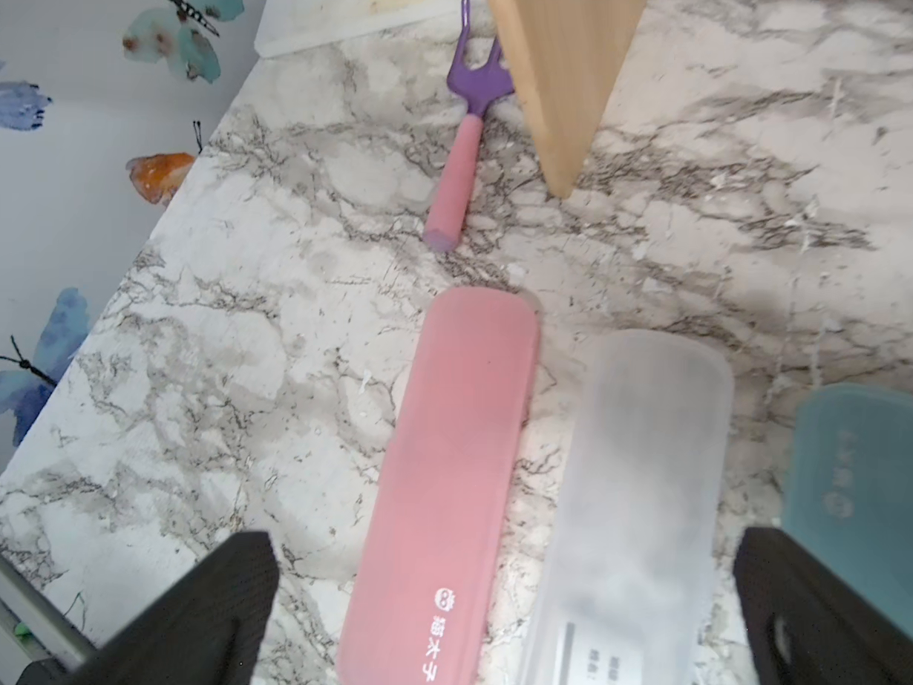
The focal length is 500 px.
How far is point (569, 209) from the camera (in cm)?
34.6
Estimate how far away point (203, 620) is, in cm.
7.7
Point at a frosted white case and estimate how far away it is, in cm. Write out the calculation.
Position in the image: (628, 581)
Endpoints: (555, 522), (710, 556)
Span in pixels = √((710 − 555)² + (556 − 522)²) = 159 px
Real span ≈ 7.8 cm
Depth = focal length × real span ÷ span in pixels = 500 × 7.8 ÷ 159 = 24.5 cm
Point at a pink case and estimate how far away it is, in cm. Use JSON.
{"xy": [415, 624], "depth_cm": 27.2}
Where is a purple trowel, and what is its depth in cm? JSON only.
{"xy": [484, 83], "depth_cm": 40.4}
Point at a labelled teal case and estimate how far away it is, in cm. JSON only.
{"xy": [890, 470], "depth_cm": 22.5}
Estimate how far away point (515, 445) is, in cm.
29.0
